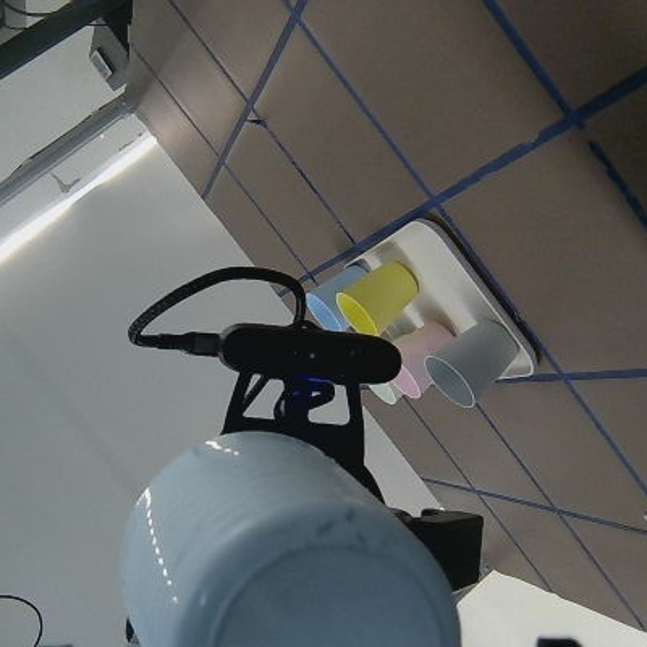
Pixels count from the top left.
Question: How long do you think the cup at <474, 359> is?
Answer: 4.0 inches

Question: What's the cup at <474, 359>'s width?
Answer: 2.5 inches

